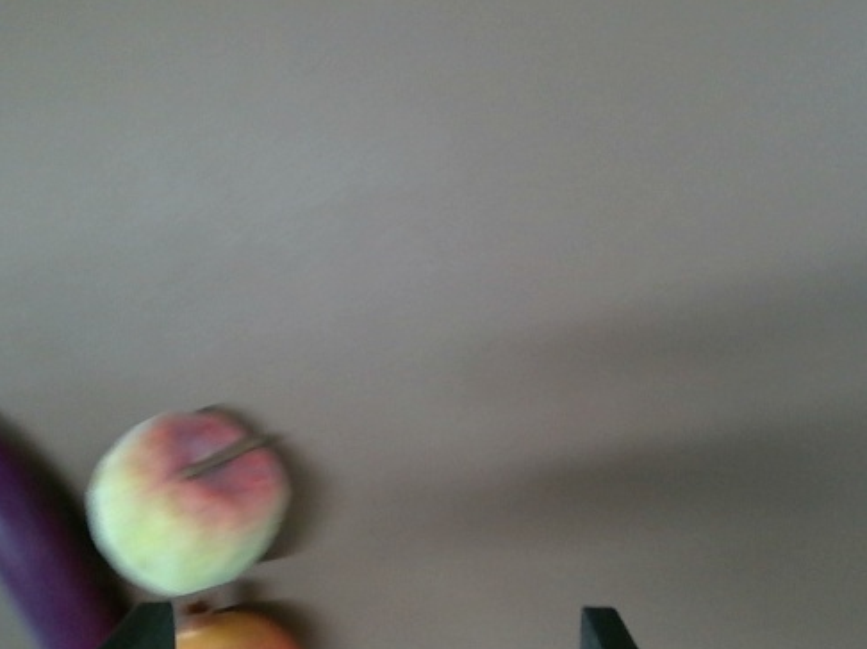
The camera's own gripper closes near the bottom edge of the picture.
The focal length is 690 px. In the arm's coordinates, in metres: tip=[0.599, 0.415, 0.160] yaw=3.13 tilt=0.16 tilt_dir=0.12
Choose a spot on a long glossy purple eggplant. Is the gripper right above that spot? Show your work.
Long glossy purple eggplant: at (18, 512)
Going straight down, the gripper lands at: (457, 451)
Gap right in the picture: about -0.211 m
Gap up in the picture: about -0.028 m
Picture right, in the arm's axes = (cos(yaw), sin(yaw)) = (cos(3.13), sin(3.13)) = (-1.000, 0.012)
Picture up, in the arm's axes = (-sin(yaw), cos(yaw)) = (-0.012, -1.000)
Move = gap right * picture right + gap up * picture up = -0.211 * (-1.000, 0.012) + (-0.028) * (-0.012, -1.000) = (0.211, 0.025) m
Target = tip + move = (0.599, 0.415) + (0.211, 0.025) = (0.810, 0.440) m
Length of the move = sqrt(0.211^2 + 0.025^2) = 0.212 m
Lined up (within 0.02 m)? 0.212 >= 0.02, so no
